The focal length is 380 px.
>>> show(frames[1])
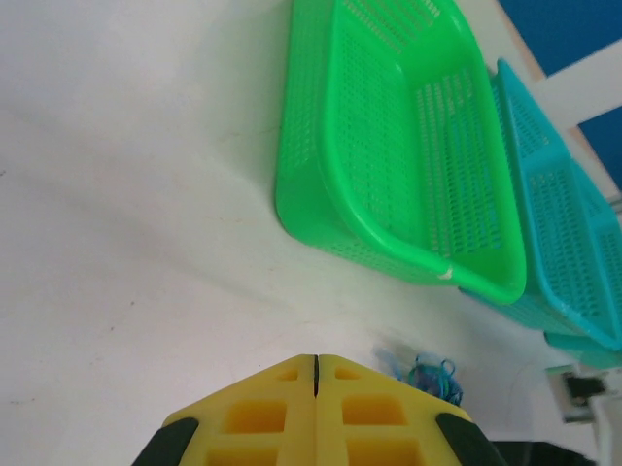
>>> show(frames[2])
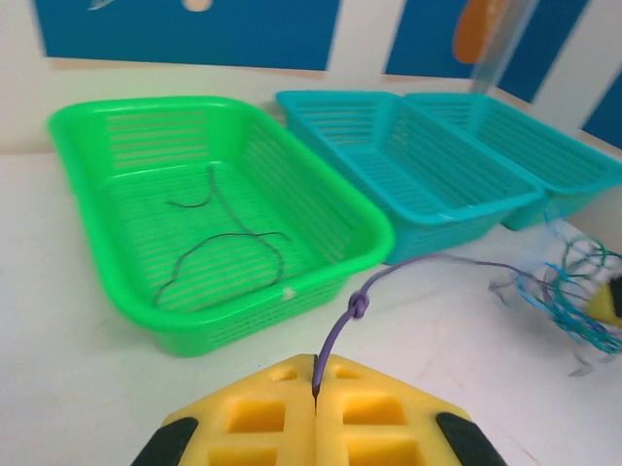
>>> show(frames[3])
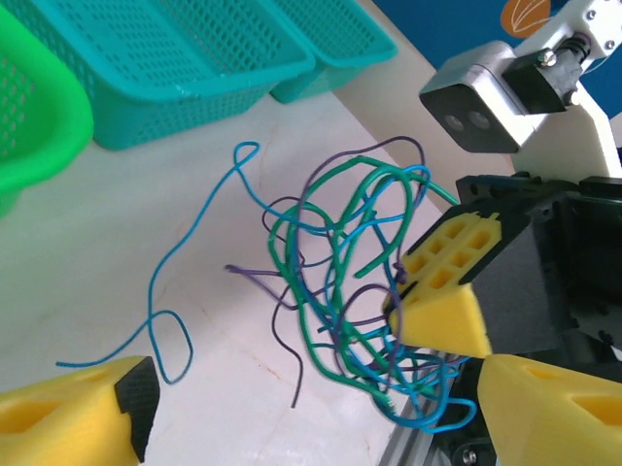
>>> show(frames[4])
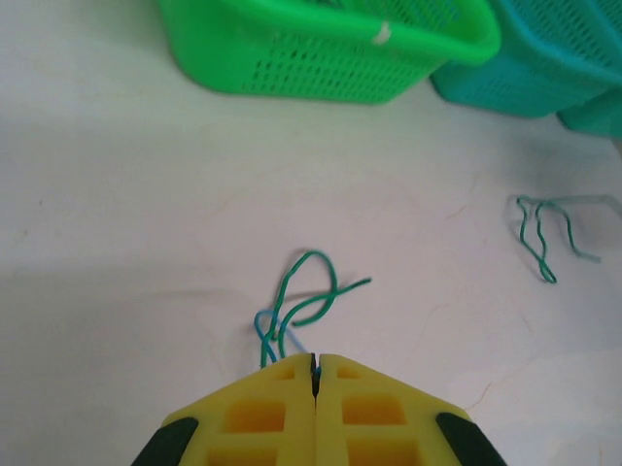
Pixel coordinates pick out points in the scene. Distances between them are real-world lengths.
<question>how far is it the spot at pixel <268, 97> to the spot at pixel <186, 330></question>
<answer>approximately 17.7 cm</answer>
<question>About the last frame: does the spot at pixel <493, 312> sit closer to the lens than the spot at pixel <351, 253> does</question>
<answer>no</answer>
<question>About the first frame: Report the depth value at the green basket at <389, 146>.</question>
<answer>approximately 43.4 cm</answer>
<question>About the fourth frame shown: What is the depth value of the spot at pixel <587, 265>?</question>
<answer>approximately 40.6 cm</answer>
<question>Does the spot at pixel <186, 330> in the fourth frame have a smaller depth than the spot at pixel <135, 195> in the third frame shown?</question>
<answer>yes</answer>
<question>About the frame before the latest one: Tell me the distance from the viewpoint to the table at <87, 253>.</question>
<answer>approximately 28.1 cm</answer>
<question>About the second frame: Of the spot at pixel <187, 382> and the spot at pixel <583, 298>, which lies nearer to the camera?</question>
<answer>the spot at pixel <187, 382></answer>
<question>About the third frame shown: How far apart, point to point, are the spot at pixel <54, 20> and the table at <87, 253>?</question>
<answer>approximately 15.6 cm</answer>
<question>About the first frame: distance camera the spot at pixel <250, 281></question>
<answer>approximately 26.4 cm</answer>
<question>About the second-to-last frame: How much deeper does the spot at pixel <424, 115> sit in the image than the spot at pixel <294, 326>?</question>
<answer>approximately 30.8 cm</answer>
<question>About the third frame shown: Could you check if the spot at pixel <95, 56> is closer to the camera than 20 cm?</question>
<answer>no</answer>
